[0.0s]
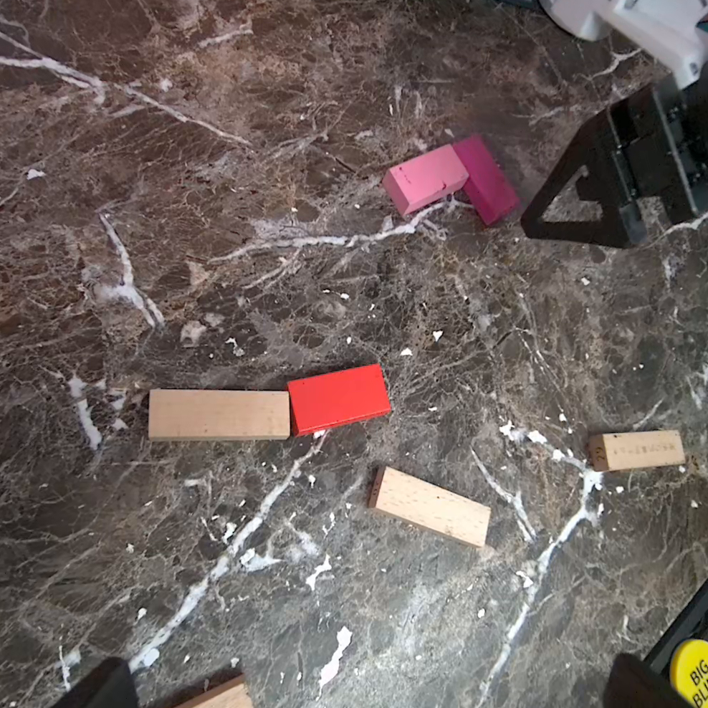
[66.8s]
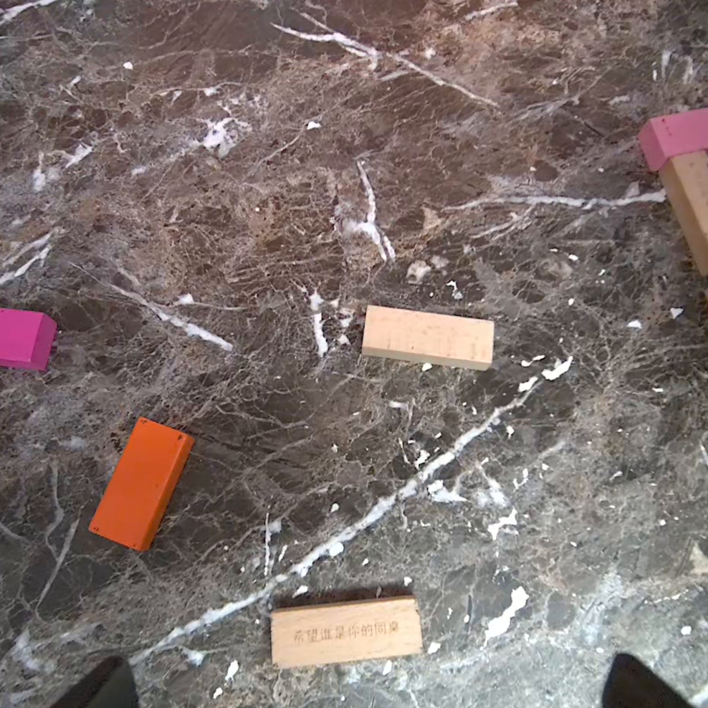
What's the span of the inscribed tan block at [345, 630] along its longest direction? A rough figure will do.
0.07 metres
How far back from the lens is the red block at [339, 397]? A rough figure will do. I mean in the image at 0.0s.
0.29 metres
